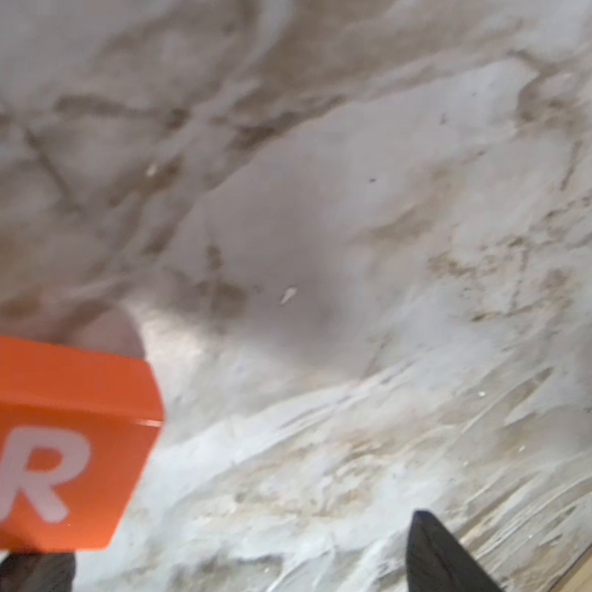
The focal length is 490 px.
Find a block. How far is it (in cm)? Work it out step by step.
Position in the image: (53, 421)
Edge pixels: (27, 551), (64, 347)
Size in pixels = √((64 − 27)² + (551 − 347)²) = 207 px
Physical size ≈ 3.1 cm
Depth = focal length × physical size / size in pixels = 490 × 3.1 / 207 = 7.3 cm
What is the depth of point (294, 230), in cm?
9.0
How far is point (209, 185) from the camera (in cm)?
8.0
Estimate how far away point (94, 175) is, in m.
0.073
